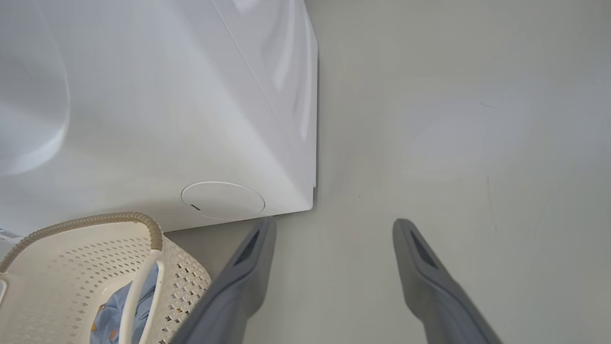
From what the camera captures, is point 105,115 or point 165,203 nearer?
point 105,115

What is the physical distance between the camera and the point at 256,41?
12.05 inches

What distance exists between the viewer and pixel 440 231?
1.120ft

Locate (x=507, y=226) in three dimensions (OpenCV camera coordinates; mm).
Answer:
(230, 62, 317)

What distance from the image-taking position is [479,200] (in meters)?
0.343

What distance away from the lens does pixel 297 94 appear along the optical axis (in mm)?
415

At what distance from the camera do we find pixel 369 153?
437mm

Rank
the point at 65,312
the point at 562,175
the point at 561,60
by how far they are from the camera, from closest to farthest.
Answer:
1. the point at 562,175
2. the point at 561,60
3. the point at 65,312

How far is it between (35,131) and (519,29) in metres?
0.680

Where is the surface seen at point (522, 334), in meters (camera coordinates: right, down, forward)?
(0.210, 0.158, 0.262)

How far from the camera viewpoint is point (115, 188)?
14.39 inches

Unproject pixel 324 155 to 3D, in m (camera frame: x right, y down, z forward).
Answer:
(0.031, -0.027, 0.467)

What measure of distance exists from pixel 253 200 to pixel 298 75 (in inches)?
7.66

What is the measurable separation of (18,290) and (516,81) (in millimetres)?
764

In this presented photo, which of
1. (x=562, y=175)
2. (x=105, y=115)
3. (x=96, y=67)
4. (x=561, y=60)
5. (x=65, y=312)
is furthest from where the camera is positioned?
(x=65, y=312)

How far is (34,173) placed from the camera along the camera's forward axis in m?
0.341

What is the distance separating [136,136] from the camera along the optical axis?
11.19 inches

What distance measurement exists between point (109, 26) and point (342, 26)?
0.538m

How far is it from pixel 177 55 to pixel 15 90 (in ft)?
0.575

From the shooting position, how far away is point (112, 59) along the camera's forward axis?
0.707ft

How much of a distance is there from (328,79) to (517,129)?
326 millimetres

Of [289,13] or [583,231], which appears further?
[289,13]

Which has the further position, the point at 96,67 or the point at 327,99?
the point at 327,99
